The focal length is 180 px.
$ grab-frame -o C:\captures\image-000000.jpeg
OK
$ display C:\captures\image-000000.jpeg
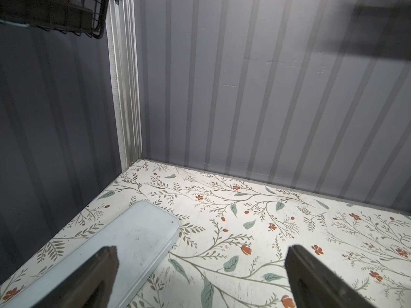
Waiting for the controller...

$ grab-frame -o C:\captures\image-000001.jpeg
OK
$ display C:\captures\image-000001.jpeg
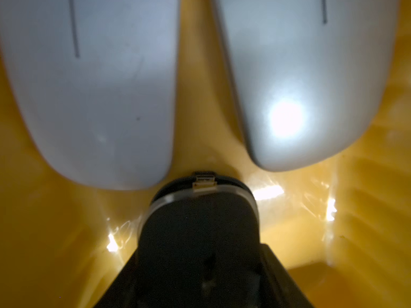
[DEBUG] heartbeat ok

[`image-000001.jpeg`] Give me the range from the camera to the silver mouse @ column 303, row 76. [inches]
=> 2.4 in
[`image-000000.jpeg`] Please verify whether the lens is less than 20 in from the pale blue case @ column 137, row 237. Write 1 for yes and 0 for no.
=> 1
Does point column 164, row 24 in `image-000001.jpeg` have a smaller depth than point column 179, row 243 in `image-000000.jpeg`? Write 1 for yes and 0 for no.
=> 1
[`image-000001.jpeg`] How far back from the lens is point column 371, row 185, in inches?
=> 3.8 in
